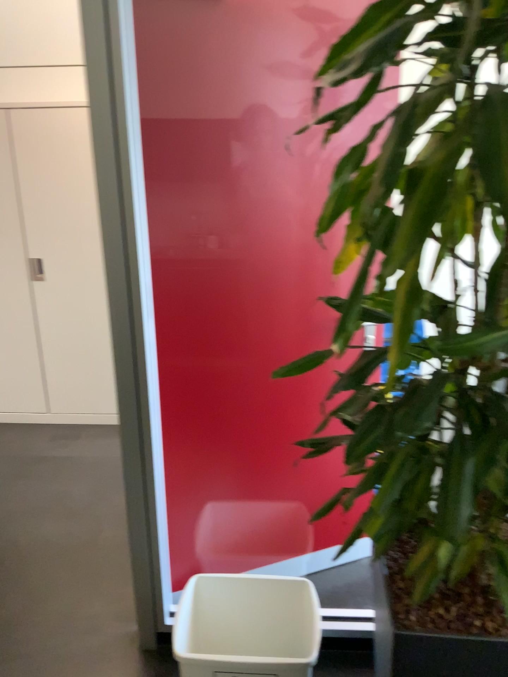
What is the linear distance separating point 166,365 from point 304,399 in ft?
1.77

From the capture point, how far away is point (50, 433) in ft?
11.3

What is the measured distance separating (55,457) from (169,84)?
2.28 meters

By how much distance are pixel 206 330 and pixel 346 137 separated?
2.55 feet

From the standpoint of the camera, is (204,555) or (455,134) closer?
(455,134)

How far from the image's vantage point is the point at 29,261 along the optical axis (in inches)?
129

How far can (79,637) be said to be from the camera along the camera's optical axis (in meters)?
1.96

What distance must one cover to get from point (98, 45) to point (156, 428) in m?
1.12

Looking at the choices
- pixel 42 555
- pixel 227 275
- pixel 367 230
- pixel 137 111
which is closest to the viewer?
pixel 367 230

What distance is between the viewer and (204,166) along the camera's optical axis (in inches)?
66.2

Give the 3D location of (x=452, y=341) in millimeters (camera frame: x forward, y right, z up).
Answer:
(902, 320, -16)

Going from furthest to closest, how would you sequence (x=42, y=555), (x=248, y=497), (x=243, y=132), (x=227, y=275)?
1. (x=42, y=555)
2. (x=248, y=497)
3. (x=227, y=275)
4. (x=243, y=132)

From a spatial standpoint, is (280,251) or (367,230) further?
(280,251)

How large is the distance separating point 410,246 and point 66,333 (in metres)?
3.01

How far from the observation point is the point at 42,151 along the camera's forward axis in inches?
121

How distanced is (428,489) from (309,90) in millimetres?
1267

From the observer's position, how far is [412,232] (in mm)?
688

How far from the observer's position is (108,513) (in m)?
2.63

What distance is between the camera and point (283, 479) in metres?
2.11

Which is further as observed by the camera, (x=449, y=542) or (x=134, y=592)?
(x=134, y=592)

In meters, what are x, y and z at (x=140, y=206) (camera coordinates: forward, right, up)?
(1.52, -0.31, 0.34)

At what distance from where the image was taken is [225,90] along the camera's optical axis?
5.38 feet

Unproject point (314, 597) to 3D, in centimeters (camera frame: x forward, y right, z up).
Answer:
(196, 22, -93)
